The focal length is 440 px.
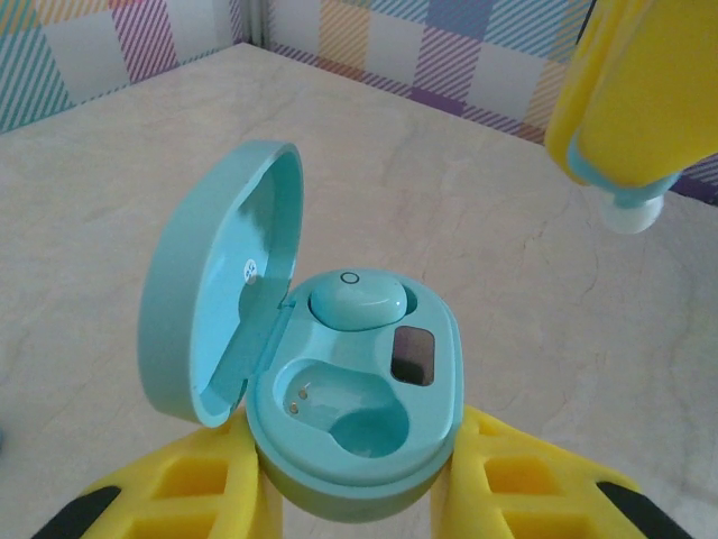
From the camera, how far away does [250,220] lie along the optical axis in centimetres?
9.3

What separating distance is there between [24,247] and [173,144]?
0.618ft

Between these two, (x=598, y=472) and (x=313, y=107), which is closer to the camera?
(x=598, y=472)

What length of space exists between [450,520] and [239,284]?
0.059 meters

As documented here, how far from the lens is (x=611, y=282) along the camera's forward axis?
0.394 metres

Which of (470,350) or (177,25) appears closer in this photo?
(470,350)

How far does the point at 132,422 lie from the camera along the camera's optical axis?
10.42 inches

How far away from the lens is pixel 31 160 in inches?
17.22

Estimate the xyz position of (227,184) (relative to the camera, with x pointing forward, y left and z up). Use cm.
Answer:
(6.9, 2.0, 1.4)

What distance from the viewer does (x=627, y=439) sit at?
0.288m

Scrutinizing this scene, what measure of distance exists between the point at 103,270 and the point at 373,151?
1.010 feet

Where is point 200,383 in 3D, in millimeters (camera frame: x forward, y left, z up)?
(74, 26, -19)

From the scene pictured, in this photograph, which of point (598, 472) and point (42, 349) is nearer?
point (598, 472)

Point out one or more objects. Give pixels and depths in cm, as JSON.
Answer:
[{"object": "charging case", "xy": [439, 376], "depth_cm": 8.3}]

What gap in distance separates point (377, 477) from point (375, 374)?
0.020 metres

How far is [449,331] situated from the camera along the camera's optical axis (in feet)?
0.308

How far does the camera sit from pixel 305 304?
0.097m

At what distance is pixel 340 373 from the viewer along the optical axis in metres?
0.084
